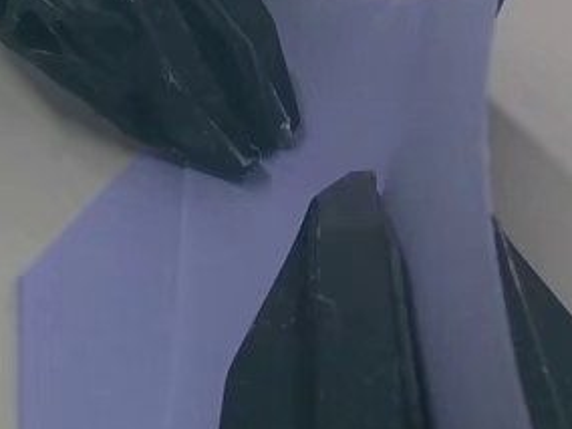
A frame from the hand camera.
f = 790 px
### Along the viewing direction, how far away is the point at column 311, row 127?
4.7 inches.

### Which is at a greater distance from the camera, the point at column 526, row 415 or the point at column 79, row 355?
The point at column 79, row 355.

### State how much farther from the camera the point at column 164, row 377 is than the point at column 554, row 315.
1.2 inches.

